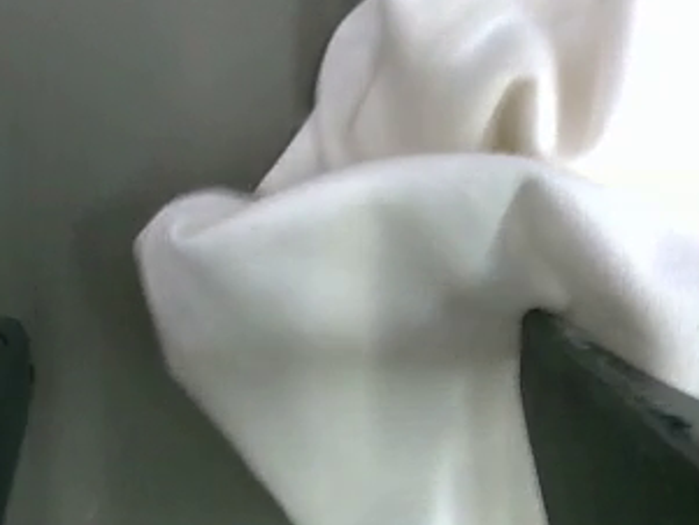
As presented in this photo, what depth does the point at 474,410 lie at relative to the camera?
0.152 meters

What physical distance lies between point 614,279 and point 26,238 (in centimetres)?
9.2

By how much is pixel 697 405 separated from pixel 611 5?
3.00 inches

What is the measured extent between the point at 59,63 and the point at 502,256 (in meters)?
0.080

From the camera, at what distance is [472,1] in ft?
0.528

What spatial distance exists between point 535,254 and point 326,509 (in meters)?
0.055

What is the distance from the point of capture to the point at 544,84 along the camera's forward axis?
0.150 m

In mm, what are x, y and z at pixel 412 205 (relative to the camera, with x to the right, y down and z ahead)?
(9, -9, 136)

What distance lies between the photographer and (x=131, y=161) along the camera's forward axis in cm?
15.5

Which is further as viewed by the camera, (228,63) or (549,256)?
(228,63)

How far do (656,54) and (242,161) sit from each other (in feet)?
0.238

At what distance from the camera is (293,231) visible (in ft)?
0.447

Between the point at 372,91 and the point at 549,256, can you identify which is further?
the point at 372,91

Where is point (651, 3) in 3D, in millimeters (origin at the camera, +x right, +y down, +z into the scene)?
(50, -43, 153)

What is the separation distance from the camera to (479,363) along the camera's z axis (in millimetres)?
149

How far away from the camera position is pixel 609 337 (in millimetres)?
136

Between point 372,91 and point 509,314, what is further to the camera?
point 372,91

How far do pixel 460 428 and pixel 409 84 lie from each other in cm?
5.8

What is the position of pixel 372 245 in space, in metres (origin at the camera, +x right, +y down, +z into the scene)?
(0.003, -0.003, 0.138)

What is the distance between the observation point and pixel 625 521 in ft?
0.352

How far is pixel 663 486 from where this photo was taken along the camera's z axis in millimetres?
97
